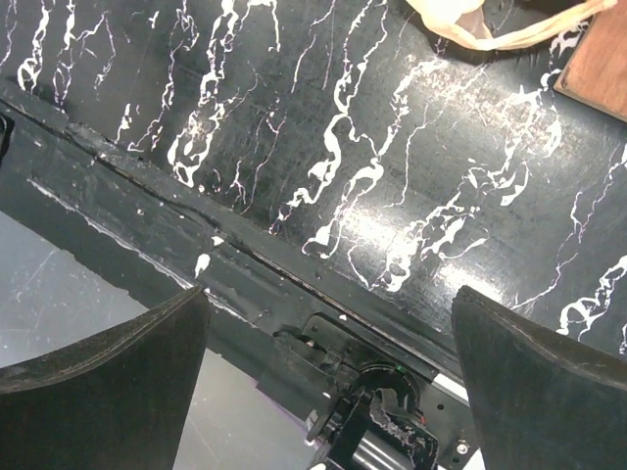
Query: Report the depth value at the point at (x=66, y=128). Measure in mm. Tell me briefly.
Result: Looking through the camera, the point at (x=66, y=128) is about 480mm away.
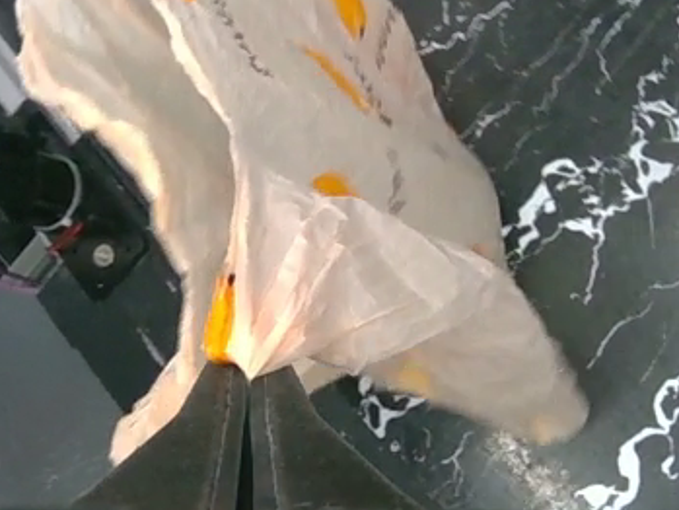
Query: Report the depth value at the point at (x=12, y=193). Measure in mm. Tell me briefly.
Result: Looking through the camera, the point at (x=12, y=193) is about 616mm away.
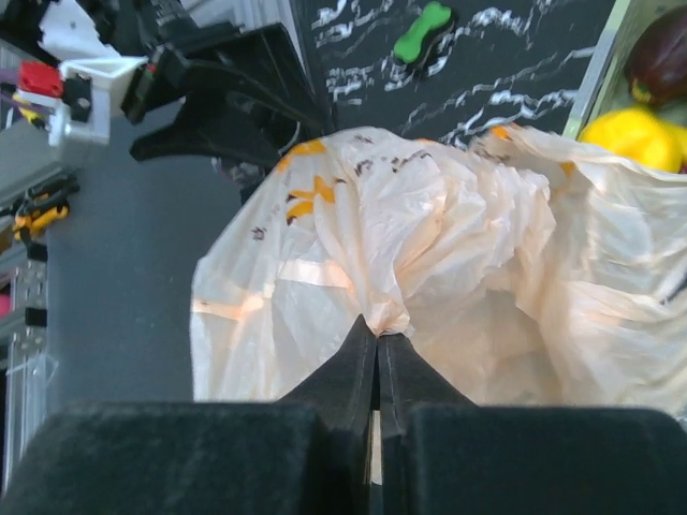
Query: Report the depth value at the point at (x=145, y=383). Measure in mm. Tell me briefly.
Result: Looking through the camera, the point at (x=145, y=383) is about 615mm away.
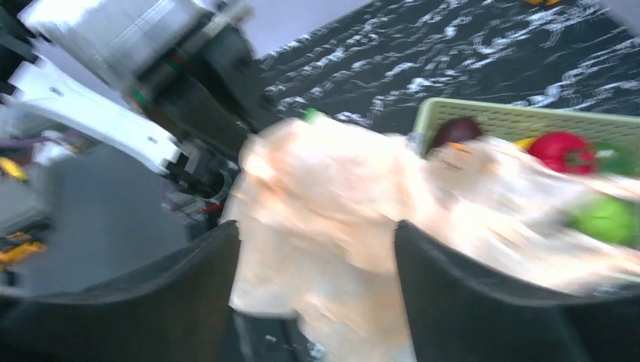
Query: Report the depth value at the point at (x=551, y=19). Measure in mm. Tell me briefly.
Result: Looking through the camera, the point at (x=551, y=19) is about 594mm away.
